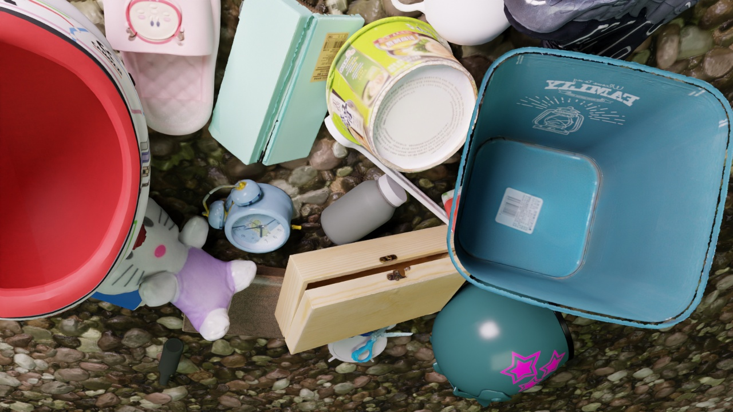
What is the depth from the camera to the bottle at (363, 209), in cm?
67.8
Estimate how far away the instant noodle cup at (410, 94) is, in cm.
53.2
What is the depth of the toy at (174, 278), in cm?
65.5
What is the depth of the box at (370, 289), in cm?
70.9
